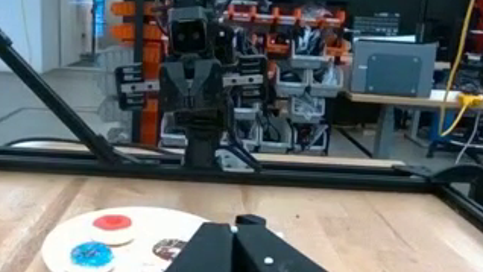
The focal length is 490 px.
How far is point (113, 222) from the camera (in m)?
0.55
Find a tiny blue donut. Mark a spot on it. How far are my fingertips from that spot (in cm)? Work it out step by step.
Where the fingertips would meet: pixel (229, 234), depth ≈ 10.9 cm
Tiny blue donut: pixel (90, 254), depth ≈ 48.1 cm
Ahead = object depth - fingertip depth = 48.1 - 10.9 = 37.2 cm
Right of the fingertips ≈ -10.0 cm
Down from the fingertips ≈ 8.3 cm
Distance = √(ahead² + right² + down²) = √(37.2² + (-10.0)² + 8.3²) = 39.4 cm
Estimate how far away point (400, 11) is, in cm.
389.7
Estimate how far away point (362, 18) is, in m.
3.70
